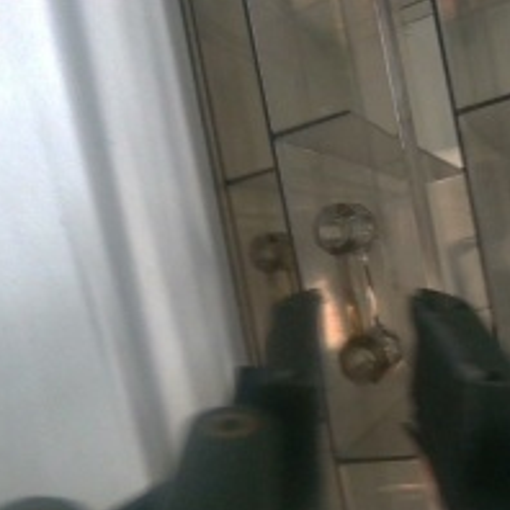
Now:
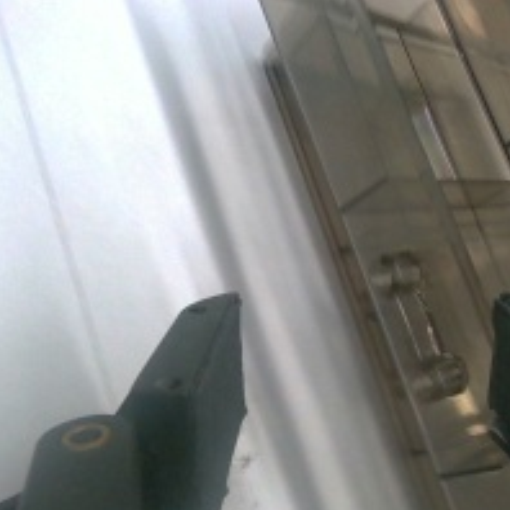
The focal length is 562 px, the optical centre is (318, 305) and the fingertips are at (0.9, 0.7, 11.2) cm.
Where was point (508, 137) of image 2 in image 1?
[462, 104]
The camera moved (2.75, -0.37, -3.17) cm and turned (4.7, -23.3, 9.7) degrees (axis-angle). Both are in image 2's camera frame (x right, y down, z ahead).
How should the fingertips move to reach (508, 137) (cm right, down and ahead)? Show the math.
In image 1: (462, 104)
Lens distortion: small
Corrected for the turn = (462, 104) rotated by (-4.7, 23.3, -9.7) degrees = (698, 74)
Disparity in x = 698 - 508 = 190 px
Pixels from centre = 698 - 318 = 380 px
Depth = (focal length * move right - pixels from centre * move ahead) / disparity = (562 * 2.75 - 380 * (-3.17)) / 190 = (1545.5 - (-1204.6)) / 190 = 2750.1 / 190 = 14.5 cm
Right of the camera = (x - centre x) * depth / focal length = (508 - 318) * 14.5 / 562 = 4.9 cm
Down from the camera = (y - centre y) * depth / focal length = (137 - 305) * 14.5 / 562 = -4.3 cm
From the fingertips = (right, down, depth) - fingertips = (4.9, -4.3, 14.5) - (0.9, 0.7, 11.2) = (4.0, -5.0, 3.3) cm
Would the fingertips close on that exact spot? no
